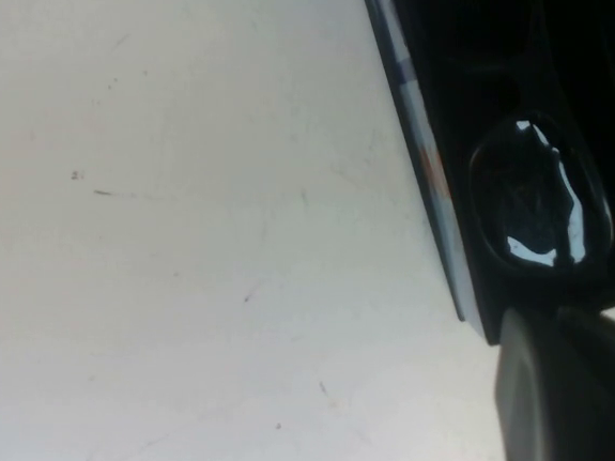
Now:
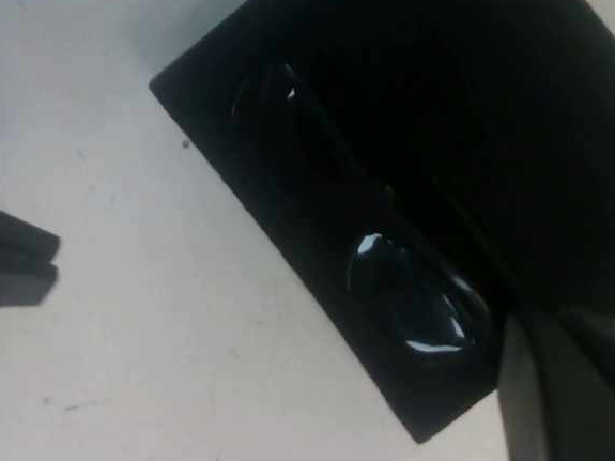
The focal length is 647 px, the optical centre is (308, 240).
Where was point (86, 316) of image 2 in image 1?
[150, 96]
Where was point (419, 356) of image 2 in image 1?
[510, 259]
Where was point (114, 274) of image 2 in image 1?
[198, 61]
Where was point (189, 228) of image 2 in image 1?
[302, 39]
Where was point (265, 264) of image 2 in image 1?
[373, 111]
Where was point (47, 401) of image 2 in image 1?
[76, 177]
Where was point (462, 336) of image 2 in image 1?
[558, 254]
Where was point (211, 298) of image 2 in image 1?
[299, 127]
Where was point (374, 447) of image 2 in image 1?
[413, 333]
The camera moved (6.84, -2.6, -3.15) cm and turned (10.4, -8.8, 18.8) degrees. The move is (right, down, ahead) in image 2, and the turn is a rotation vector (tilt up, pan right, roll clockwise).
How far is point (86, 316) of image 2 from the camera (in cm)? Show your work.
Same point in image 1: (150, 96)
Lens distortion: small
Corrected for the turn = (150, 96) rotated by (-10.4, 8.8, -18.8) degrees = (235, 256)
Parallax in x = 235 − 86 = 149 px
Pixels from centre = 235 − 308 = -73 px
Depth = (focal length × move right − pixels from centre × move ahead) / parallax = (647 × 6.84 − (-73) × (-3.15)) / 149 = (4425.48 − 229.95) / 149 = 4195.53 / 149 = 28.2 cm
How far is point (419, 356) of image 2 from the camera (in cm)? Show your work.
Same point in image 1: (510, 259)
Lens distortion: small
Corrected for the turn = (510, 259) rotated by (-10.4, 8.8, -18.8) degrees = (642, 292)
Parallax in x = 642 − 419 = 223 px
Pixels from centre = 642 − 308 = 334 px
Depth = (focal length × move right − pixels from centre × move ahead) / parallax = (647 × 6.84 − 334 × (-3.15)) / 223 = (4425.48 − (-1052.1)) / 223 = 5477.58 / 223 = 24.6 cm
